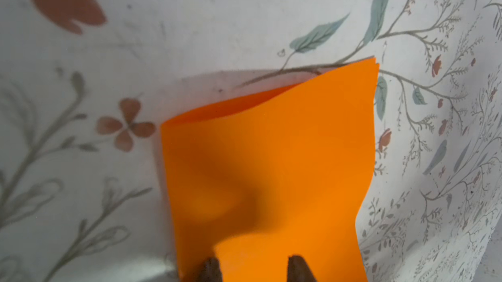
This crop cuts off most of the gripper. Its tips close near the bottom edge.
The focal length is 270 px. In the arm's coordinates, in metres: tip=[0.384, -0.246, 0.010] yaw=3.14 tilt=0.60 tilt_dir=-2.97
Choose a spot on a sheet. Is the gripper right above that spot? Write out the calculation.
Sheet: pixel (270, 163)
Where the gripper would land: (242, 257)
Offset right in the picture ≈ 0.012 m
Offset up in the picture ≈ 0.034 m
Picture right, in the arm's axes = (cos(yaw), sin(yaw)) = (cos(3.14), sin(3.14)) = (-1.000, 0.002)
Picture up, in the arm's axes = (-sin(yaw), cos(yaw)) = (-0.002, -1.000)
Move = offset right · picture right + offset up · picture up = 0.012 · (-1.000, 0.002) + 0.034 · (-0.002, -1.000) = (-0.012, -0.034) m
Goal = tip + move = (0.384, -0.246) + (-0.012, -0.034) = (0.372, -0.280) m
Distance to move = √((-0.012)² + (-0.034)²) = 0.036 m
Lined up (within 0.02 m)? 0.036 ≥ 0.02, so no
